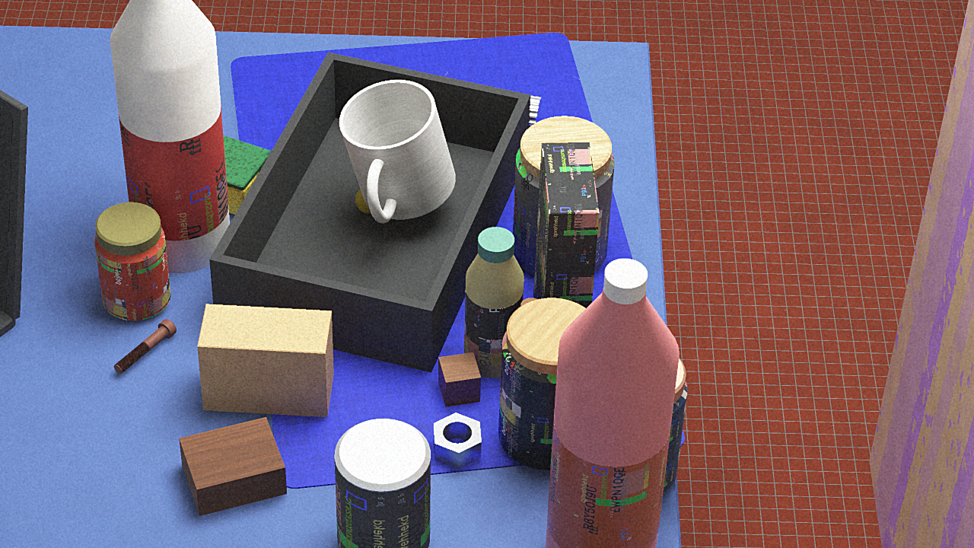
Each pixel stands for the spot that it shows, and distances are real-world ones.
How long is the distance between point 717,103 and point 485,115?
115.6 centimetres

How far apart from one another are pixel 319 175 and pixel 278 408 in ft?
0.99

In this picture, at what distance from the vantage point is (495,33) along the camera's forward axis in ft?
10.85

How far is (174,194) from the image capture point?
193.8 cm

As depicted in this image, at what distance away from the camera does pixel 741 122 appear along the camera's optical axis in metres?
3.17

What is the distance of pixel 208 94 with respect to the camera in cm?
188.7

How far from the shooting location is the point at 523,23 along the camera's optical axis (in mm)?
3325

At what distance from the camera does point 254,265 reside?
190.3cm

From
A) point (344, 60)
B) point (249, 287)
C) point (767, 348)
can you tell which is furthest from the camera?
point (767, 348)

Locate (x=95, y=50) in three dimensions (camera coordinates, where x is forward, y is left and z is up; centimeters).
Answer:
(223.0, 39.2, 22.3)

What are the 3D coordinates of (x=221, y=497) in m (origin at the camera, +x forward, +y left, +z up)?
(1.796, 0.214, -0.180)

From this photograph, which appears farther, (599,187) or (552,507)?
(599,187)

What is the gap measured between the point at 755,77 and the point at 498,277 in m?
1.48

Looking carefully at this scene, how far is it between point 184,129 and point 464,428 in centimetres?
34.7

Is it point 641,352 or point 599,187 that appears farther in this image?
point 599,187

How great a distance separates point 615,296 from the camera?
5.137ft

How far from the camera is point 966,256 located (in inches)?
87.11
